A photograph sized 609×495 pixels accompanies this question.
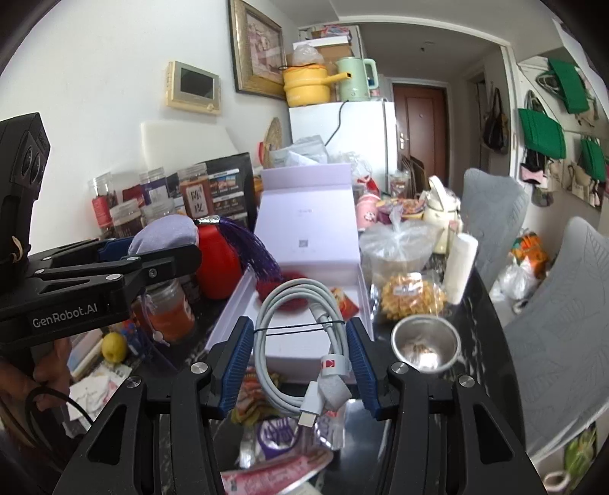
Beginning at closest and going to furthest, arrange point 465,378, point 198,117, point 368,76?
point 465,378
point 198,117
point 368,76

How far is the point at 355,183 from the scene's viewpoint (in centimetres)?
84.6

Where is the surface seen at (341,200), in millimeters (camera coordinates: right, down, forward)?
(98, -136, 523)

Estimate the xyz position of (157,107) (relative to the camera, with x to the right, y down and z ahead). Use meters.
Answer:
(-0.372, -0.398, 0.434)

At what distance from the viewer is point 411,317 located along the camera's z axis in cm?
29.8

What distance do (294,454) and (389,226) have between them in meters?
0.45

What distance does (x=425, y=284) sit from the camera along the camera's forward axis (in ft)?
1.17

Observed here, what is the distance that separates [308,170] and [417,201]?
12.00 inches

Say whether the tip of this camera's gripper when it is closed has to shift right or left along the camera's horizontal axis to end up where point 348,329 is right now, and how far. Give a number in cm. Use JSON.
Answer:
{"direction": "right", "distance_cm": 2.3}

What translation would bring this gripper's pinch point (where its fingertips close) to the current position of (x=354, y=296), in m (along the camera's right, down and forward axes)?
(0.105, 0.032, 0.307)

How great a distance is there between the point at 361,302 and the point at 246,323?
1.045 feet

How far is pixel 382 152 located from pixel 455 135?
2.88 m

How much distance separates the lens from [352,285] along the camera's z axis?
1.512 feet

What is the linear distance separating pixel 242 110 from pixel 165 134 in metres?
0.42

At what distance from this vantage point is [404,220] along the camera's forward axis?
0.52 m

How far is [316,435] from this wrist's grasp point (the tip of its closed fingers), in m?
0.14

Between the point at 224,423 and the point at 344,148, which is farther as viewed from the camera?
the point at 344,148

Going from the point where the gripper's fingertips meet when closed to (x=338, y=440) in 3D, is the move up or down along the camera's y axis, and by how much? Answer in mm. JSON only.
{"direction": "down", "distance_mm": 135}

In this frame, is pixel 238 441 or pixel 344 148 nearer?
pixel 238 441

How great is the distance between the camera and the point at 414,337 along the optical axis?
305mm

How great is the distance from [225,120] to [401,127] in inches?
136.45

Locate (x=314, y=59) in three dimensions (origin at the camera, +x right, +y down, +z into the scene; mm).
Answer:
(70, -910, 776)

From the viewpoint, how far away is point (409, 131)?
3068 mm

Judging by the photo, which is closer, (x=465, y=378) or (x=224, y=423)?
(x=465, y=378)

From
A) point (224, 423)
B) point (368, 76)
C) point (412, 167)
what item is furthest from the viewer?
point (412, 167)

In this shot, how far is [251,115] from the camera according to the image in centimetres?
84.1

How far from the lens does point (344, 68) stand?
0.82 meters
